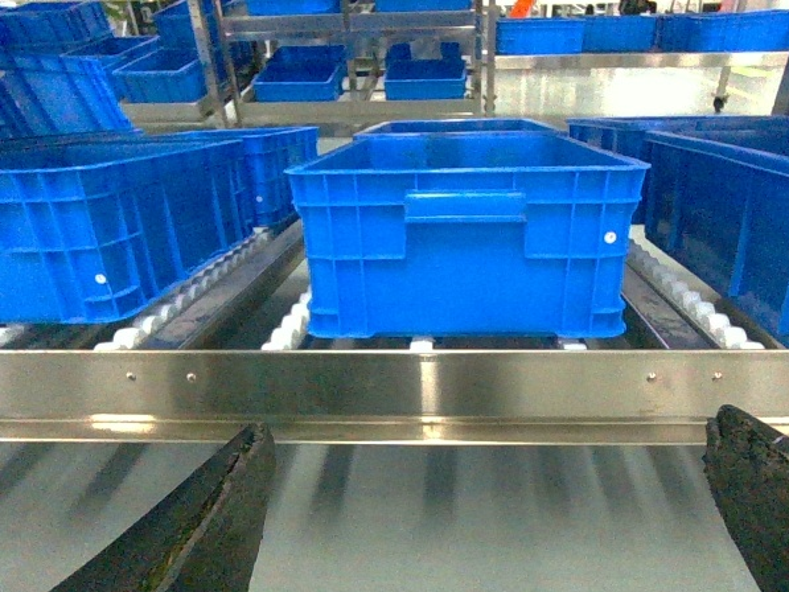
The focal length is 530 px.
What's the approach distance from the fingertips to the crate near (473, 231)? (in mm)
366

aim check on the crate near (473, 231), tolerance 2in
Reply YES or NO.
NO

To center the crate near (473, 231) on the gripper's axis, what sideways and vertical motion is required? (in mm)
22 right / 88 down

